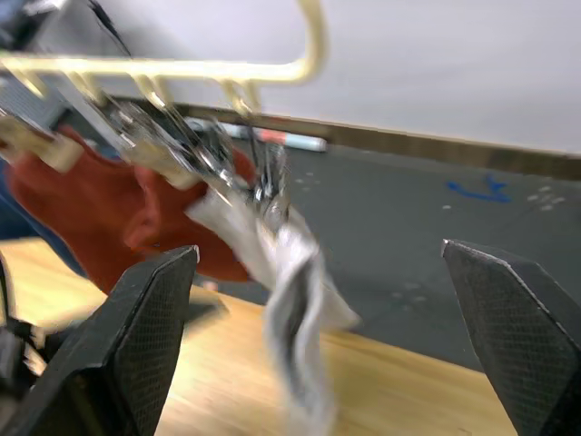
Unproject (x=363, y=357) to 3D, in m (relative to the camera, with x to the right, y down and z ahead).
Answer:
(0.065, 0.127, 0.317)

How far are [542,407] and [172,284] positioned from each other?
8.0 centimetres

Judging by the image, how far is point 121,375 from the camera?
6.0cm

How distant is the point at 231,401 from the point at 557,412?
0.309m

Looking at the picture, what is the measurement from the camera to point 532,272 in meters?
0.075

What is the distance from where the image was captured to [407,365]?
1.006 ft

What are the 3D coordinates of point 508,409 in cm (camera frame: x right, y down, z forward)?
(4.7, 4.2, 7.5)

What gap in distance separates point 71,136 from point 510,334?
0.261m

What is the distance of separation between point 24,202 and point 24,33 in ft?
2.980

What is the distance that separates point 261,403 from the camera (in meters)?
0.316

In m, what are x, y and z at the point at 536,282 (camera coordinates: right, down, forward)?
(0.050, 0.013, 0.072)

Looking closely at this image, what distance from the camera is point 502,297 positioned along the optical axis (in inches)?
3.01

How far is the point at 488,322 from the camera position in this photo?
8.2 cm

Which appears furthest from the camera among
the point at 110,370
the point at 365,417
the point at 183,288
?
the point at 365,417

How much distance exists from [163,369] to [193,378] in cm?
29.8

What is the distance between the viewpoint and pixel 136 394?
0.066 metres

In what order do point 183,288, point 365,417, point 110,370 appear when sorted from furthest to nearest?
point 365,417 > point 183,288 > point 110,370

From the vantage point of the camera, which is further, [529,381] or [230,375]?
[230,375]

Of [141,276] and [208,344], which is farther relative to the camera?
[208,344]

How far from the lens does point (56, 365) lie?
58 millimetres

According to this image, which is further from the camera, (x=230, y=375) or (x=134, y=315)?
(x=230, y=375)

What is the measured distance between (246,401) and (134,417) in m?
0.286

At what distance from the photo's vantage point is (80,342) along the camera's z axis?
0.061 m
